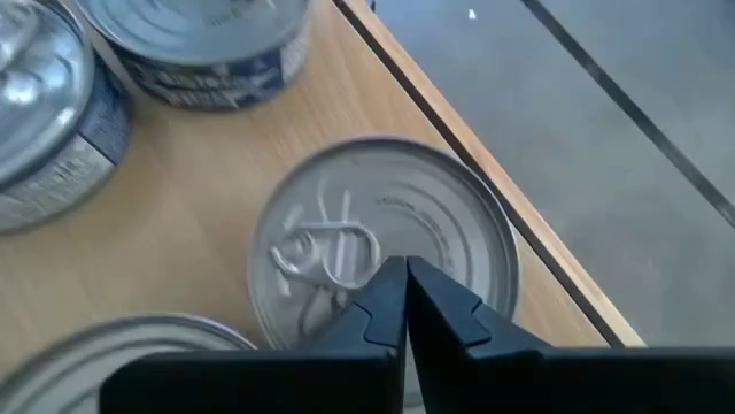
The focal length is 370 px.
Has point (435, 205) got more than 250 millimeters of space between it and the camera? No
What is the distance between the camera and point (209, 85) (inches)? 5.5 inches
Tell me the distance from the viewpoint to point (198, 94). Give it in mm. 145 millimeters
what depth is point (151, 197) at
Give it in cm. 14.2 centimeters
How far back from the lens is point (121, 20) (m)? 0.129 meters
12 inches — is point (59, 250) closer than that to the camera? Yes
